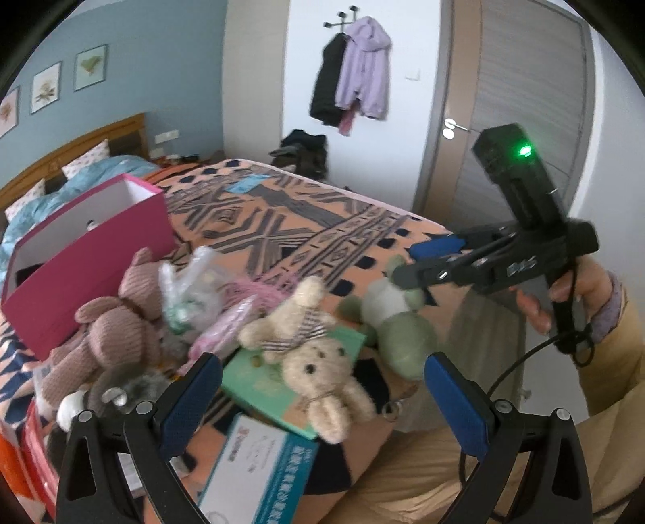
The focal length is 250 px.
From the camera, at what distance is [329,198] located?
529 millimetres

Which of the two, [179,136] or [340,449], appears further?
[179,136]

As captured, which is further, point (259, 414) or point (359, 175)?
point (359, 175)

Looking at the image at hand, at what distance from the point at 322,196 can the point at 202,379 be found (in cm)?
50.4

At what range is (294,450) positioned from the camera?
15.6 centimetres

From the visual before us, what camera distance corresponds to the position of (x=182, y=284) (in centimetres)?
18.2

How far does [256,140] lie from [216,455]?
241.1cm

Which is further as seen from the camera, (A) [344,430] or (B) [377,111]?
(B) [377,111]

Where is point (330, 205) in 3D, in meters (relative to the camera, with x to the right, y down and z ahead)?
(0.014, -0.166, 0.502)

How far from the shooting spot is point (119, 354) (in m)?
0.144

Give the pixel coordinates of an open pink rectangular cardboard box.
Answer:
(93, 262)

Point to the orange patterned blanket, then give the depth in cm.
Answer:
(306,226), 43.2 cm

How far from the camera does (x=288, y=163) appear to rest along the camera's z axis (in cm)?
162.7

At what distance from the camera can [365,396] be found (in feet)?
0.592

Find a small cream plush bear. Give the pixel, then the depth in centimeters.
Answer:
(327,383), 17.1 centimeters

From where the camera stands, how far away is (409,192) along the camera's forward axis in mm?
1470

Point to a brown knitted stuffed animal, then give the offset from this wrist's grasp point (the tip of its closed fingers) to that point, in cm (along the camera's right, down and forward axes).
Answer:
(117, 327), offset (-17.3, 0.1, 2.3)

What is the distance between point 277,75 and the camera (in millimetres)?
1463

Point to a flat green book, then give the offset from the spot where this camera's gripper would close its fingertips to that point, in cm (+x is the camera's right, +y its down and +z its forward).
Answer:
(262, 383), offset (-4.9, 4.5, 5.4)

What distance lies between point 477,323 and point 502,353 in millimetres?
238

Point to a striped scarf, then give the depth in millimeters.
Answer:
(312, 326), 196 millimeters

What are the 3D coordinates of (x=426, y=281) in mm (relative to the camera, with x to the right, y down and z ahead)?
(70, -2, 160)

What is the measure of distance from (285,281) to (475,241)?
232 millimetres
